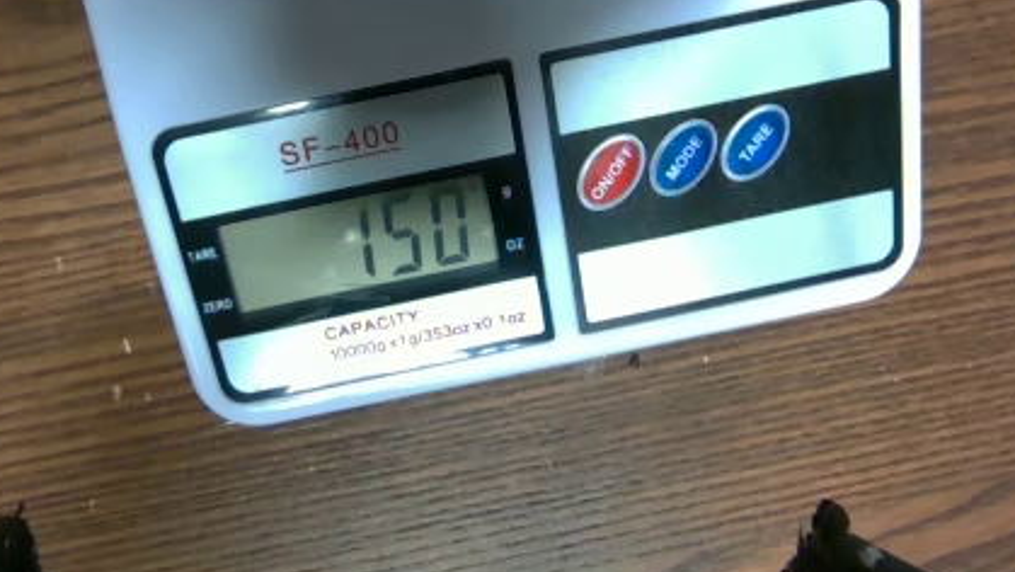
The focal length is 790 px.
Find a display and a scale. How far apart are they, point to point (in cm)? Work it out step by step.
Display: at (383, 238), depth ≈ 15.4 cm
Scale: at (522, 166), depth ≈ 15.1 cm
Offset in the image plane ≈ 3.0 cm
Depth offset = 15.4 − 15.1 = 0.3 cm
Distance = √(offset in the image plane² + depth offset²) = √(3.0² + 0.3²) = 3.0 cm
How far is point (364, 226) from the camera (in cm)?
15.3
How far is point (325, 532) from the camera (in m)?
0.182
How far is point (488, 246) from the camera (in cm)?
15.5
